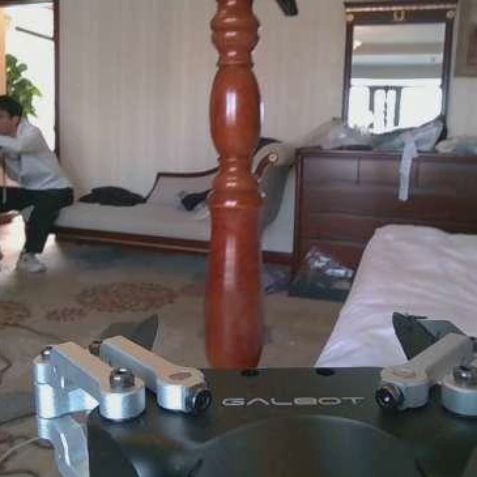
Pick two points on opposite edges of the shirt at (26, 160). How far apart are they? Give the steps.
Actual size ≈ 33.2 cm
Opposite edges: (6, 173), (48, 148)
Size in the image = √((48 − 6)² + (173 − 148)²) = 49 px
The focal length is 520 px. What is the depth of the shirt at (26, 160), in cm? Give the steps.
Depth = focal length × actual size ÷ size in the image = 520 × 33.2 ÷ 49 = 352.3 cm
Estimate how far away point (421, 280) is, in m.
1.121
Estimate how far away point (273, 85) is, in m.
3.831
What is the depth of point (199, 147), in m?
4.048
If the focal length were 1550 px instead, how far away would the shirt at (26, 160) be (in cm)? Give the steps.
Depth = focal length × actual size ÷ size in the image = 1550 × 33.2 ÷ 49 = 1050.2 cm
